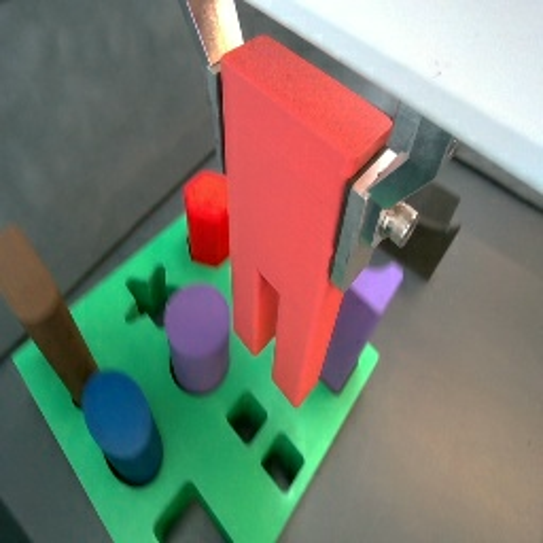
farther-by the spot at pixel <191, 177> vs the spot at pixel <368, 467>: 16.0 cm
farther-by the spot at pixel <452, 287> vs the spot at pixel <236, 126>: 28.9 cm
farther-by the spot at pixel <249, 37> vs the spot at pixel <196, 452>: 28.7 cm
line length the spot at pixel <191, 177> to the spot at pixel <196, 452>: 30.4 cm
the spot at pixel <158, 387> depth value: 27.7 cm
